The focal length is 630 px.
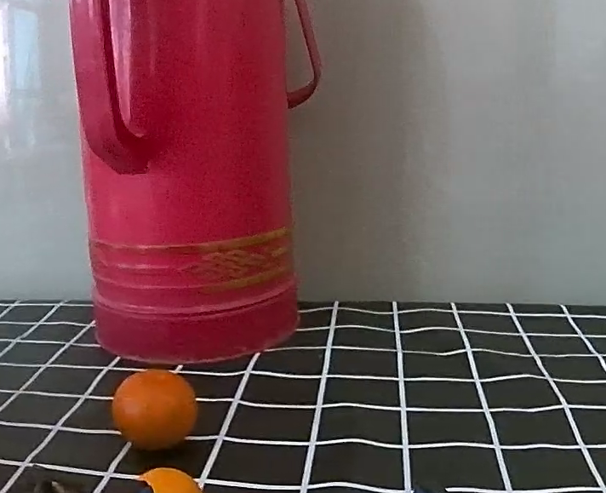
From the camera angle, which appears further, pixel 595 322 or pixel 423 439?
pixel 595 322

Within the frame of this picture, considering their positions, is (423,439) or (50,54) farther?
(50,54)

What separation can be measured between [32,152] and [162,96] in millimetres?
239

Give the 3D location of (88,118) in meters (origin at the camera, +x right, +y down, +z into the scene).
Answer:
(-0.120, -0.075, 0.345)

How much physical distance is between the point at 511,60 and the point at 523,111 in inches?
1.66

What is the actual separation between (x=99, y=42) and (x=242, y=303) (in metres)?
0.19

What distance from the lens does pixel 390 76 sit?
49.8 centimetres

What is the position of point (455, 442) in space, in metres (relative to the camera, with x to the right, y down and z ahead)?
(0.077, 0.096, 0.303)

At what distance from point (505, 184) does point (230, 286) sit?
24.8 cm

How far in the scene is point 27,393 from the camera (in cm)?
36.0

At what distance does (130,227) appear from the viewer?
0.39m

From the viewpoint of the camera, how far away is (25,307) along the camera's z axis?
51.5 cm

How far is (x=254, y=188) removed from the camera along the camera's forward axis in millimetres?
403

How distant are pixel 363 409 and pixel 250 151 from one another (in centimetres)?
17.3

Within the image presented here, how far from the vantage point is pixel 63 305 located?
51.9 centimetres

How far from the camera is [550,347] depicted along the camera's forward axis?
0.42m

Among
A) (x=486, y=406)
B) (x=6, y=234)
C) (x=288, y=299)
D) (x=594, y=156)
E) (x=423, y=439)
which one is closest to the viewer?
(x=423, y=439)

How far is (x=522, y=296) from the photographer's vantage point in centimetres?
52.1

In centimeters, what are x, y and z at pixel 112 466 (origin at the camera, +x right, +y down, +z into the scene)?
(-9.1, 10.3, 28.2)

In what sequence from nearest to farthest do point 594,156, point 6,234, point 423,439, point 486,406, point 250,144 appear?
1. point 423,439
2. point 486,406
3. point 250,144
4. point 594,156
5. point 6,234

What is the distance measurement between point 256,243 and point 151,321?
8.4 cm

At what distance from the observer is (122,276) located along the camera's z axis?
404 millimetres

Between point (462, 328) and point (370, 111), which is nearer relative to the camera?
point (462, 328)
